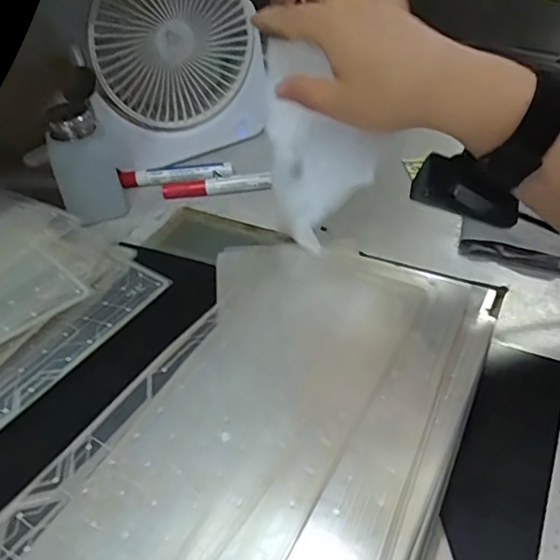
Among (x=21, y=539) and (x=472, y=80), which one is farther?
(x=472, y=80)

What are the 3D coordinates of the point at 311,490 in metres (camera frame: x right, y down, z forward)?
(0.015, 0.102, 0.272)

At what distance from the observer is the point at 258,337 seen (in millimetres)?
350

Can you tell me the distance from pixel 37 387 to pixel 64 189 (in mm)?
218

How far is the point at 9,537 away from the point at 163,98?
0.43 m

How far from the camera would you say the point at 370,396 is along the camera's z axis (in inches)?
12.16

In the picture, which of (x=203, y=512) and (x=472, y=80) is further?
(x=472, y=80)

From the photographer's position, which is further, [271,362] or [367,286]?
[367,286]

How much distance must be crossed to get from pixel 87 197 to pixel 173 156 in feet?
0.43

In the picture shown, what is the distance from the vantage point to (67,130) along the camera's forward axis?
1.602ft

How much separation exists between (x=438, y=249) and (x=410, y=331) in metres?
0.15

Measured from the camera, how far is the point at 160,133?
0.60 metres

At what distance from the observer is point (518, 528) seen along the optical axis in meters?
0.29

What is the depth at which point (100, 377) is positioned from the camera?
0.44m

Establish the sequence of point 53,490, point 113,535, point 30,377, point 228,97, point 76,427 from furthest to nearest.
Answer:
point 228,97 → point 76,427 → point 30,377 → point 53,490 → point 113,535

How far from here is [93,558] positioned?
25.7 centimetres

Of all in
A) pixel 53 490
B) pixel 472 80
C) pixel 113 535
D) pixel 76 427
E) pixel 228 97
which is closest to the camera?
pixel 113 535

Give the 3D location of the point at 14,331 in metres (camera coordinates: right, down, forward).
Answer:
(-0.167, 0.033, 0.355)

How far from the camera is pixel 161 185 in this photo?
0.57m

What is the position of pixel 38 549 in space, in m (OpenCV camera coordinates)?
(-0.114, 0.127, 0.266)

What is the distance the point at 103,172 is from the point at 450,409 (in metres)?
0.38

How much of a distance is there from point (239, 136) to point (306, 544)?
48.8 centimetres

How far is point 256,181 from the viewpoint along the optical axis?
56.1 centimetres
